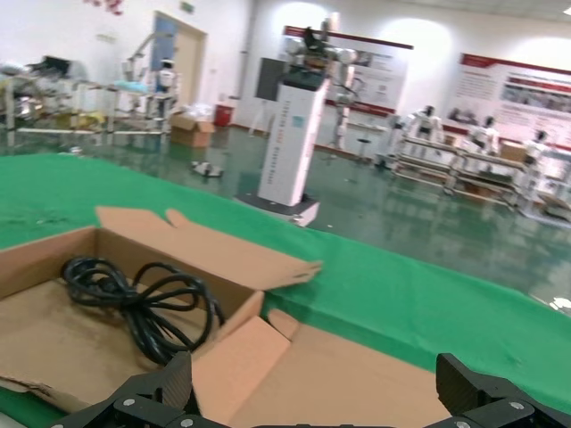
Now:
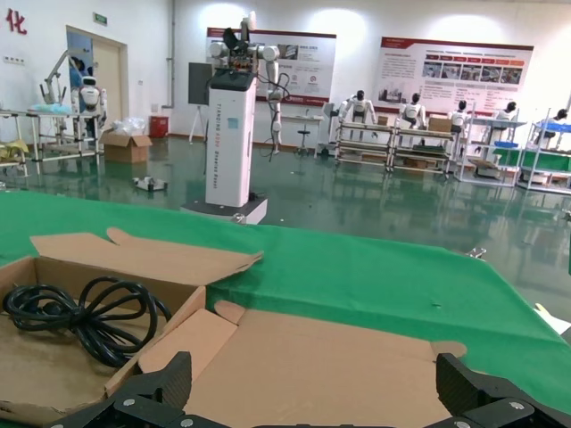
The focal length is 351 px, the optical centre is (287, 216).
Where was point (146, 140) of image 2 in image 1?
[210, 127]
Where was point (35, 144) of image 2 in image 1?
[110, 116]
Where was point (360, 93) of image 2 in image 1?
[430, 108]
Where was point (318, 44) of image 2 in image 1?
[393, 53]
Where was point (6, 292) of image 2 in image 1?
[65, 259]
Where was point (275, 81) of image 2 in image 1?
[346, 85]
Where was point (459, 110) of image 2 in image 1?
[536, 140]
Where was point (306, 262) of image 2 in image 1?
[366, 281]
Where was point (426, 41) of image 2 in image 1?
[510, 63]
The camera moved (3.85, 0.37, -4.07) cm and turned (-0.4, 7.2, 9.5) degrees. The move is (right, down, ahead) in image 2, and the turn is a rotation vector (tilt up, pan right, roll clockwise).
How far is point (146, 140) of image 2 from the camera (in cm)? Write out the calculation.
In image 1: (210, 127)
Lens distortion: small
Without the rotation = (210, 127) rotated by (0.4, -7.2, -9.5) degrees = (148, 139)
Shift in x = 148 - 146 = 2 px, too small to triangulate
Depth by eye ≈ 538.4 cm
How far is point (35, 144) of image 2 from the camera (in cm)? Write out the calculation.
In image 1: (110, 116)
Lens distortion: small
Without the rotation = (110, 116) rotated by (0.4, -7.2, -9.5) degrees = (34, 142)
Shift in y = 142 - 144 = -2 px, too small to triangulate
Depth by eye ≈ 434.5 cm
